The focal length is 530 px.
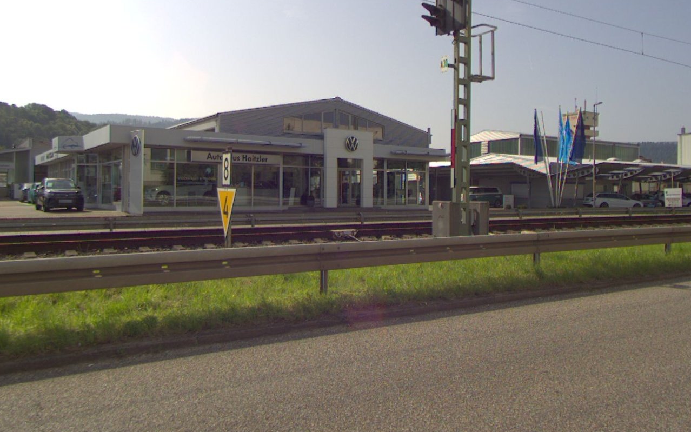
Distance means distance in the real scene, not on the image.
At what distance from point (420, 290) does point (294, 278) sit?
1.66 m

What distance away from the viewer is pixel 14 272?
4491mm

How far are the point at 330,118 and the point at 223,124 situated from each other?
7.34 metres

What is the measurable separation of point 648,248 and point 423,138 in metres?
27.8

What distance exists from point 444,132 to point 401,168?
1029 inches

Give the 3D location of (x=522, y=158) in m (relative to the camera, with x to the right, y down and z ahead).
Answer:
(15.95, -5.13, 50.39)

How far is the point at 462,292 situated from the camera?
23.1 feet

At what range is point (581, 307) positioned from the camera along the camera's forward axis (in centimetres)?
691

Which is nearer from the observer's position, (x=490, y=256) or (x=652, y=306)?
(x=652, y=306)

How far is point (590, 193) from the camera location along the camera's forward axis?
4328 cm

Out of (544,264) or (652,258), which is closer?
(544,264)

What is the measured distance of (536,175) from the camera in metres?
49.1

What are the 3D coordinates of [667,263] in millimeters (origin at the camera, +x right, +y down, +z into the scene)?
(5600, 771, 10057)

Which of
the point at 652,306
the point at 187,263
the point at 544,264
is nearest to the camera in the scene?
the point at 187,263

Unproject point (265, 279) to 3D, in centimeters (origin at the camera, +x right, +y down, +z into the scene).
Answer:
(-109, 83, 723)

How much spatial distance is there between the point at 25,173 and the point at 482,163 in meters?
45.7

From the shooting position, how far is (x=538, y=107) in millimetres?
46647

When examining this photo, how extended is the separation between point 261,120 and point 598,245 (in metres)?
22.1

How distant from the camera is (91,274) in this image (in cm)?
486

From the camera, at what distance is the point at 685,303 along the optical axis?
24.1 feet

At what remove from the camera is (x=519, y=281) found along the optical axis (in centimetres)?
772

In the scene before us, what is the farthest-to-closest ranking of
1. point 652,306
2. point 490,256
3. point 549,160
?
point 549,160
point 490,256
point 652,306

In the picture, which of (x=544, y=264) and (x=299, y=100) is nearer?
(x=544, y=264)
